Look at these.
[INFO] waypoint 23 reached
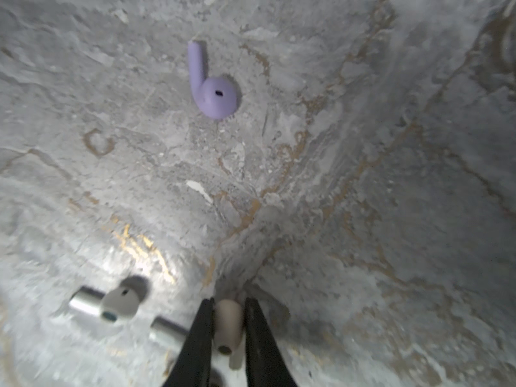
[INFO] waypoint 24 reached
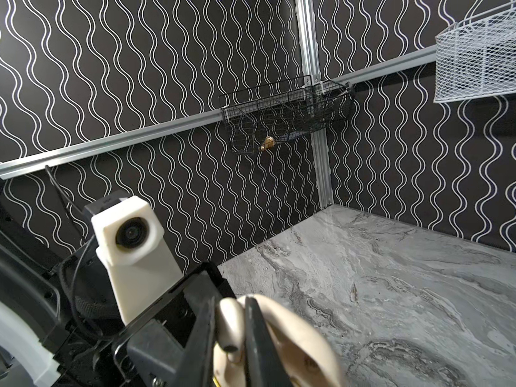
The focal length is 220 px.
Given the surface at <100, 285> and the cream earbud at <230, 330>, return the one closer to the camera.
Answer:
The cream earbud at <230, 330>
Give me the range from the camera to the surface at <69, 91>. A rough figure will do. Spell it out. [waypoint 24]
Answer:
Sixteen inches
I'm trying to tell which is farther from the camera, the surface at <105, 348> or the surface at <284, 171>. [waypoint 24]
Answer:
The surface at <284, 171>
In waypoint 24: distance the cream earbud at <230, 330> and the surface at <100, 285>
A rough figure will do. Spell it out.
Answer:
Seven inches
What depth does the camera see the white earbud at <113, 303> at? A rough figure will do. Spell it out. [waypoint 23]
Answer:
Three inches
